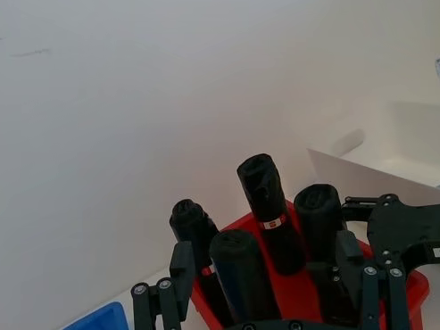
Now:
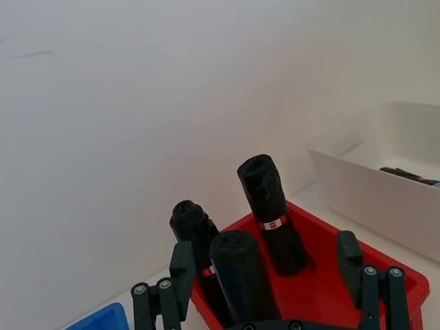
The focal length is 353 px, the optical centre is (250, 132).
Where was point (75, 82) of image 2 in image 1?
[75, 80]
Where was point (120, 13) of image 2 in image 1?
[121, 12]
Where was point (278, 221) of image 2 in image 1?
[278, 221]
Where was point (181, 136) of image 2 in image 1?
[181, 135]
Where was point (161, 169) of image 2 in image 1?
[161, 168]
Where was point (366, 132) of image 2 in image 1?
[366, 132]
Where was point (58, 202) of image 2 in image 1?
[58, 200]
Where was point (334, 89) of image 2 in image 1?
[334, 89]
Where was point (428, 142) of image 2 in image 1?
[429, 142]
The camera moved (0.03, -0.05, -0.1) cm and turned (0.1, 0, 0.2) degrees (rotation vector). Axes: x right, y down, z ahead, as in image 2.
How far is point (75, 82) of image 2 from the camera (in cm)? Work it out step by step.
Match in image 1: (75, 80)
Lens distortion: small
Without the rotation = (75, 80) rotated by (-0.1, 0, -0.2) degrees = (75, 81)
Parallax in y = 81 − 82 = -1 px, too small to triangulate
Estimated depth ≈ 43.9 cm
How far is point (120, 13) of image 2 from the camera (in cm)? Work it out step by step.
Match in image 1: (121, 12)
Lens distortion: small
Without the rotation = (121, 12) rotated by (-0.1, 0, -0.2) degrees = (121, 13)
Parallax in x = 121 − 120 = 1 px, too small to triangulate
Estimated depth ≈ 45.1 cm
